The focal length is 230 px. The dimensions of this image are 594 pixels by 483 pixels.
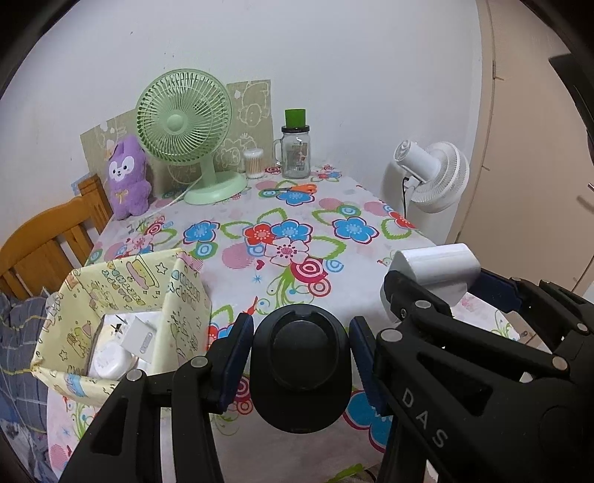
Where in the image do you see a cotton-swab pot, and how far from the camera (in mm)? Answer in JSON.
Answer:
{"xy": [254, 164], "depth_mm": 577}

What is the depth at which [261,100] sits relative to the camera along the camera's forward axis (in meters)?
0.530

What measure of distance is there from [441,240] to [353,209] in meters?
1.146

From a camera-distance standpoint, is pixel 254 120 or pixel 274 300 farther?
pixel 254 120

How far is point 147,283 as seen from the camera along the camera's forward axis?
0.733ft

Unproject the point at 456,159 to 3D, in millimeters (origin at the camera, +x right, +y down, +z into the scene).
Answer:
(520, -332, 572)

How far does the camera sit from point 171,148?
36.6 cm

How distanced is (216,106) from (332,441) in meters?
0.526

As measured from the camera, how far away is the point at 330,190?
0.518m

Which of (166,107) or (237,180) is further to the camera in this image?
(237,180)

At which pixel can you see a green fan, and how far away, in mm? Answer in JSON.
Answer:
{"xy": [186, 130], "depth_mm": 347}

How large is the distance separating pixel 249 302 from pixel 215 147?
0.337 m

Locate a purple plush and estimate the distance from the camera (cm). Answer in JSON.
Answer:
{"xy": [126, 178], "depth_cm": 43.6}

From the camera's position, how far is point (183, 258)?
20.8 cm

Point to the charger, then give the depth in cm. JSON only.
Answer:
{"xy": [434, 275], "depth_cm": 10.8}

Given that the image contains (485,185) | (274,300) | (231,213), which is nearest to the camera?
(274,300)

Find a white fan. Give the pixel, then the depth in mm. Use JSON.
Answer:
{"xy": [434, 175], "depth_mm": 651}

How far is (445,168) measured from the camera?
61.3cm

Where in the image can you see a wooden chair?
[45,238]

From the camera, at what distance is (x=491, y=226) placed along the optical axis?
0.891 m

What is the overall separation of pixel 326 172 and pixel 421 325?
611mm

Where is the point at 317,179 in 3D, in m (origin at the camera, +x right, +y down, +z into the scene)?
(0.049, -0.212, 0.577)

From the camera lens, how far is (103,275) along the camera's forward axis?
0.203 meters
